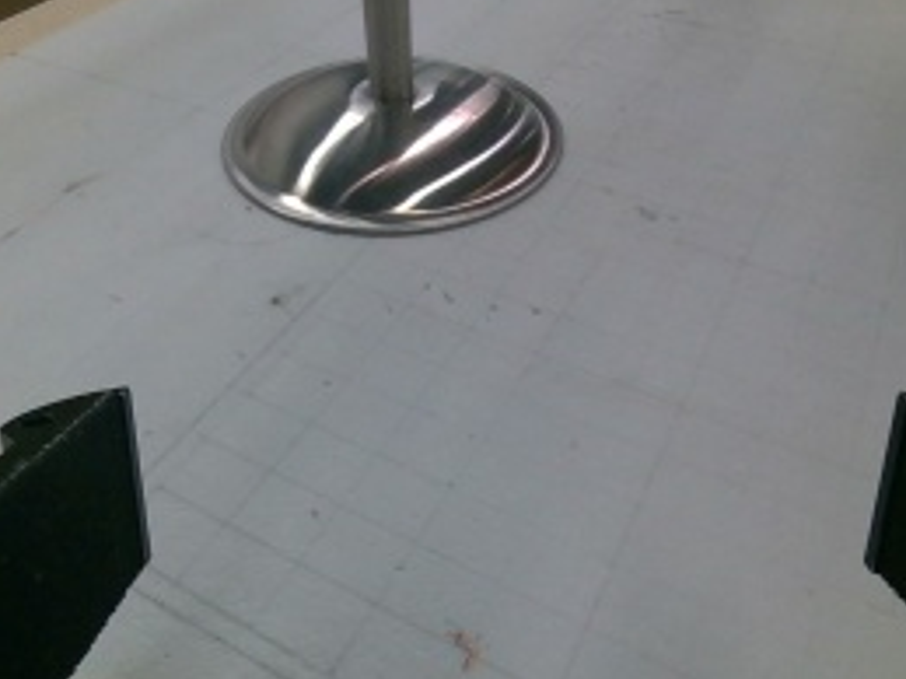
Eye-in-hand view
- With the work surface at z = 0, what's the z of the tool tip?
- approximately 0.086 m
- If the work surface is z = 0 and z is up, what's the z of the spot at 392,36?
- approximately 0.045 m
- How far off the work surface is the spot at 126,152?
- approximately 0.000 m
